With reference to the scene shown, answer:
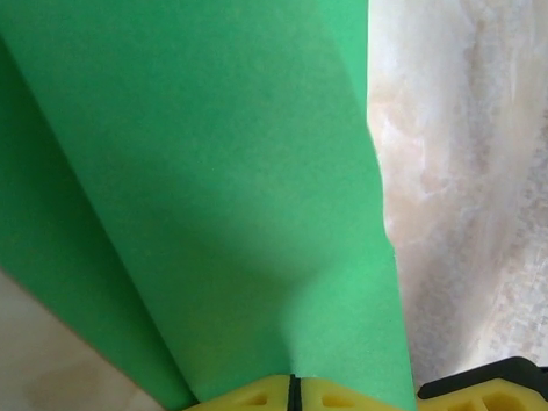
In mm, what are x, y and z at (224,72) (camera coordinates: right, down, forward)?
(-7, -19, 69)

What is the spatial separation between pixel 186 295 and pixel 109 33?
1.55 inches

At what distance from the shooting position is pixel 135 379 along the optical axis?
69mm

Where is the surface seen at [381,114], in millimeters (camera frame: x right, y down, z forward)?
(26, -22, 110)

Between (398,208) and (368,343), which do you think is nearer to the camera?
(368,343)

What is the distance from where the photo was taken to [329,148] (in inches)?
3.30

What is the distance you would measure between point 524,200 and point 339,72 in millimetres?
196

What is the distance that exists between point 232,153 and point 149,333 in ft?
0.101

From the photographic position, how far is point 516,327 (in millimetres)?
283

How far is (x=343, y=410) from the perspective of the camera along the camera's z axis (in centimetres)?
7.3

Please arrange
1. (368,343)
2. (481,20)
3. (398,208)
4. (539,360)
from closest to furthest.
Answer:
(368,343) → (398,208) → (481,20) → (539,360)

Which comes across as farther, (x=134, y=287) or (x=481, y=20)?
(x=481, y=20)

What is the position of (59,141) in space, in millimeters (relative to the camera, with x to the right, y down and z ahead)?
(-26, -8, 56)

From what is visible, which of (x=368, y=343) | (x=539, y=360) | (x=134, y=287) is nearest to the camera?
(x=134, y=287)

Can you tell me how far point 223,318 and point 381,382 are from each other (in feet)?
0.166

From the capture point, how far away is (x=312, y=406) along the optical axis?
7.4 cm

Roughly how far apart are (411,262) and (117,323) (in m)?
0.099

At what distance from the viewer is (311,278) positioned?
0.289 feet

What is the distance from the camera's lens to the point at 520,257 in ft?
0.837

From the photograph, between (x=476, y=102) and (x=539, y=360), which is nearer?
(x=476, y=102)

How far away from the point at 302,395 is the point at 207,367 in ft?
0.058

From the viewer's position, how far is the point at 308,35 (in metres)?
0.076

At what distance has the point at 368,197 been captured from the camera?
0.303 feet
